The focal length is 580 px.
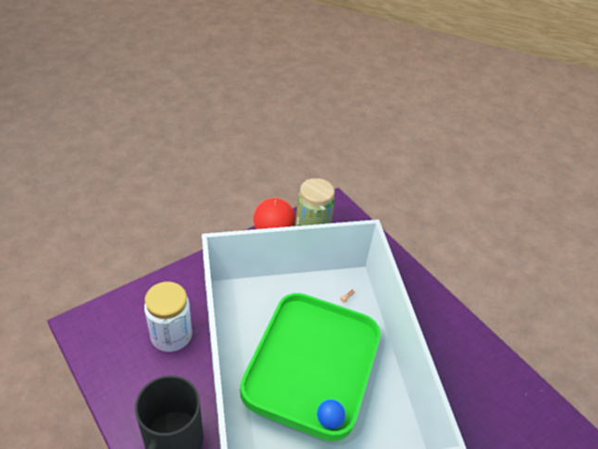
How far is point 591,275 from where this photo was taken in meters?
2.078

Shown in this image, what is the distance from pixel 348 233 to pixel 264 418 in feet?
1.099

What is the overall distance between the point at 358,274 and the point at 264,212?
20.4 centimetres

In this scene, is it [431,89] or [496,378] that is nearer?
[496,378]

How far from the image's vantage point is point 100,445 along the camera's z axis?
152.5 centimetres

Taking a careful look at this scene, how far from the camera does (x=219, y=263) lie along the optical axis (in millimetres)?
995

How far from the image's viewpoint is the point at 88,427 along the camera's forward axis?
155.7 cm

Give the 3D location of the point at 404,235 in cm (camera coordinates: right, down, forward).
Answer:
(38.4, 3.9, 214.4)

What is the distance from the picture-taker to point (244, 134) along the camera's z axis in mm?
2489

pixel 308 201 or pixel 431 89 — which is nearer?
pixel 308 201

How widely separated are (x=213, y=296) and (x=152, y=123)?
1.666m

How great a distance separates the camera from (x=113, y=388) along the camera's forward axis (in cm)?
87.4

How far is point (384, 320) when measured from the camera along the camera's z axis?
3.248 feet

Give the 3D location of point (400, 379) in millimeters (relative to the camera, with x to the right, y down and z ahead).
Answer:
(159, 243, 922)

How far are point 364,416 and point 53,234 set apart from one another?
4.987 ft

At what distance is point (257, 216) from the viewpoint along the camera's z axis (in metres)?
1.072

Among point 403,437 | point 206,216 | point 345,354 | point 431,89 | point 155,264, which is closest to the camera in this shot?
point 403,437
